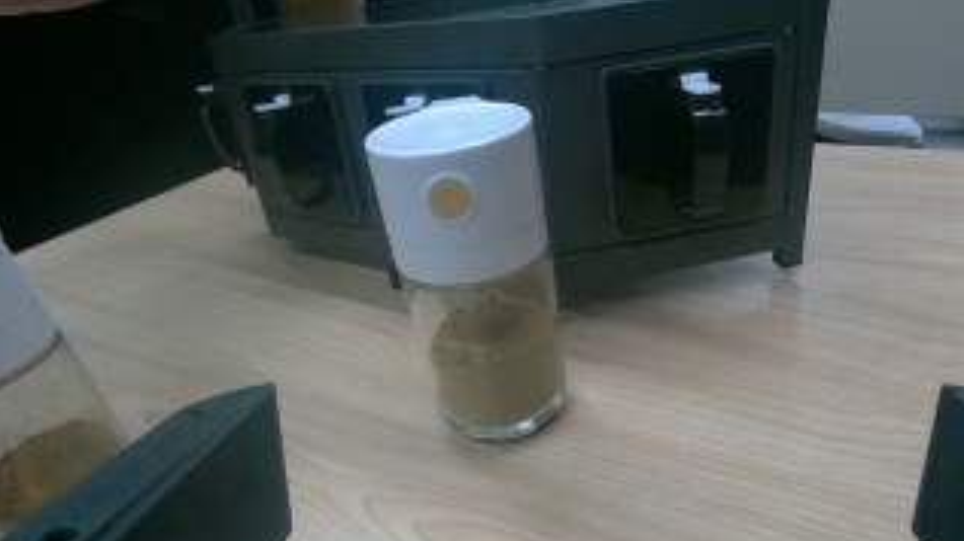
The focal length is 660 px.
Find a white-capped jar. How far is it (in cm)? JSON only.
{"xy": [454, 153], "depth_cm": 21.4}
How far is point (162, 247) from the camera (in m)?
0.573
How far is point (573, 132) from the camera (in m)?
0.310
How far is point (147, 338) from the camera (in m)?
0.427
